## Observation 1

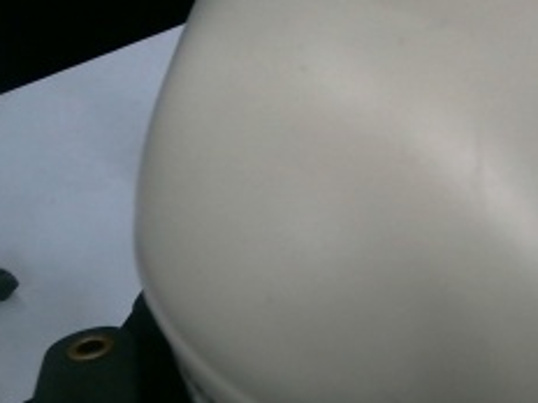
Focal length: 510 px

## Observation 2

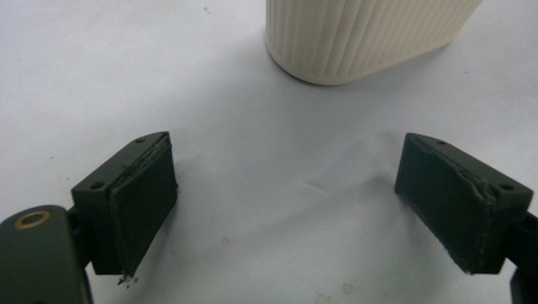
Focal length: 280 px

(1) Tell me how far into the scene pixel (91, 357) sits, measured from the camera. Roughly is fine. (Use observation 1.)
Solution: 7 centimeters.
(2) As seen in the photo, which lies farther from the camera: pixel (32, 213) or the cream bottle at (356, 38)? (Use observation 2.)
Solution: The cream bottle at (356, 38).
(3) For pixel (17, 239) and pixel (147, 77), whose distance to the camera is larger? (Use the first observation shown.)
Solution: Pixel (147, 77).
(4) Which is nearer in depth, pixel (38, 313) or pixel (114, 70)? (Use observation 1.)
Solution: Pixel (38, 313).
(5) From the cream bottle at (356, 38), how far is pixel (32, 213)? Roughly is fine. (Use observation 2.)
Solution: 11 centimeters.
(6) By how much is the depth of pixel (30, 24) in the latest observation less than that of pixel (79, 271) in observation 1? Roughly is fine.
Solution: 22 centimeters.
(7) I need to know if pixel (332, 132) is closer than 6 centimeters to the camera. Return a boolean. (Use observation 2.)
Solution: False
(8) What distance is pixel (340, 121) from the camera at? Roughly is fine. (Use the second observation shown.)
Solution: 12 centimeters.
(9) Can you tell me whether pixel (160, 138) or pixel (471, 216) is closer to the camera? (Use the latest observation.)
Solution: Pixel (471, 216).
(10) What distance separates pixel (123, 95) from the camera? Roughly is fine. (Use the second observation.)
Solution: 12 centimeters.
